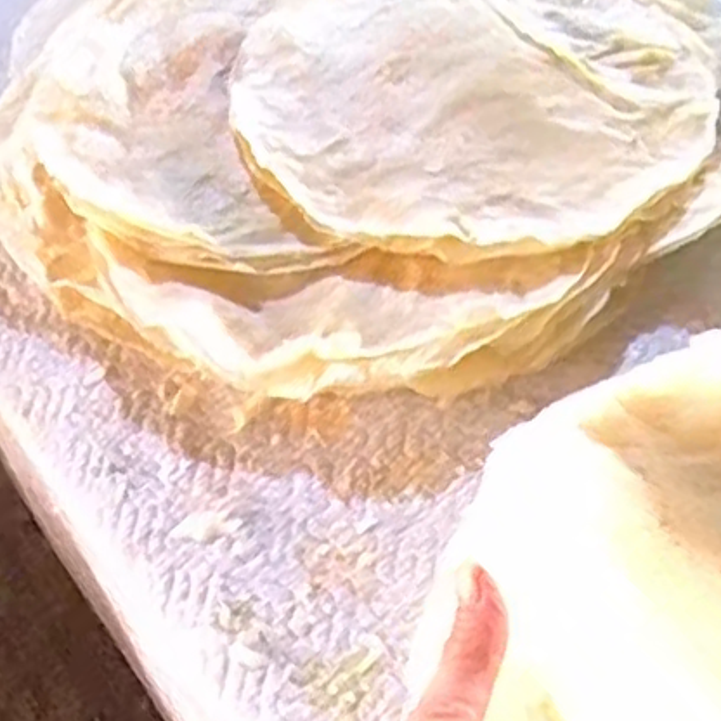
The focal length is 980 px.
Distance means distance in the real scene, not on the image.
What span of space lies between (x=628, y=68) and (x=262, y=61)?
0.960 feet

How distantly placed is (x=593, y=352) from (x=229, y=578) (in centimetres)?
27.6

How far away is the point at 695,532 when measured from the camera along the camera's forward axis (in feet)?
1.463

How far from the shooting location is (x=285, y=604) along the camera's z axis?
56.4 centimetres

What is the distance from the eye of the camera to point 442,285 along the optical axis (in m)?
0.668

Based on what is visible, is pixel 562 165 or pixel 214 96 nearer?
pixel 562 165

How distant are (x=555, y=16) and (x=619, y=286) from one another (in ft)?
0.999

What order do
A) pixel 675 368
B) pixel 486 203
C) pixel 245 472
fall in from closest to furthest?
pixel 675 368 → pixel 245 472 → pixel 486 203

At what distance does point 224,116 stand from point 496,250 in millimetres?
254

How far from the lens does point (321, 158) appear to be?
0.723m

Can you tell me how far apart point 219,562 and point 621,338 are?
0.976 feet

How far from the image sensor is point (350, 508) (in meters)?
0.602

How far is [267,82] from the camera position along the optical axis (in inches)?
30.60

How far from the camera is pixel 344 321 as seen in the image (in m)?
0.640

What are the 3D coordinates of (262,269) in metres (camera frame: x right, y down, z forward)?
(-0.069, -0.064, 0.681)

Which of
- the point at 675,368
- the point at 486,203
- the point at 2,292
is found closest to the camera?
the point at 675,368

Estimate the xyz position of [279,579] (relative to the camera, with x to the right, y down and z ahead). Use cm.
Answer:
(-4.7, 12.8, 57.4)

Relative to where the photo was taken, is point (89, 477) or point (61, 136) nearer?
point (89, 477)

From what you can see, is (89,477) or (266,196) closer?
(89,477)

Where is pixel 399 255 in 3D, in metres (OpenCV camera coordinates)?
(0.027, -0.073, 0.678)

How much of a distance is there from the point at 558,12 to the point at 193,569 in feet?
1.866

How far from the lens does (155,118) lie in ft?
2.495

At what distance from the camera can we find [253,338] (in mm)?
657
